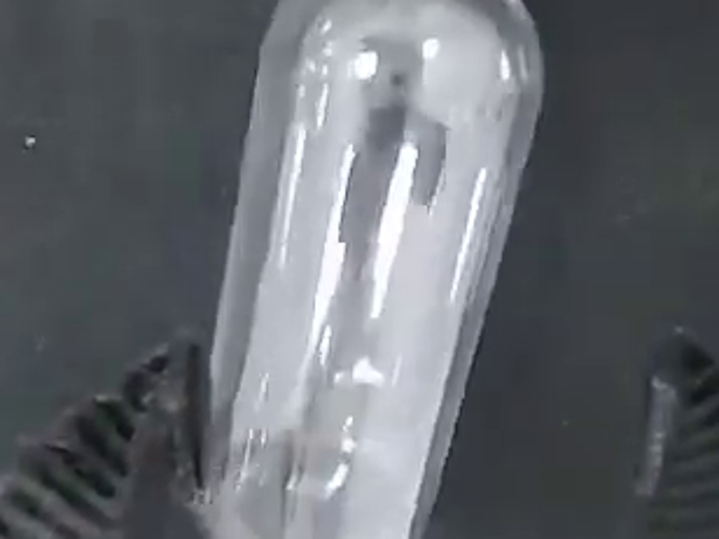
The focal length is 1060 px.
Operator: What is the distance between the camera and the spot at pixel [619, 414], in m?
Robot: 0.209 metres
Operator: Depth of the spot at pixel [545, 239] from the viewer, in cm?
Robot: 19.3 centimetres
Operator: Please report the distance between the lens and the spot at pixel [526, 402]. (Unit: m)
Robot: 0.207 metres
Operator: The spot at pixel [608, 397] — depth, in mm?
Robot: 207 millimetres
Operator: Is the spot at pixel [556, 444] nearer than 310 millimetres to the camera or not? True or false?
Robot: True
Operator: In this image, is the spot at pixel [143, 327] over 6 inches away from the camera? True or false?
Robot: True
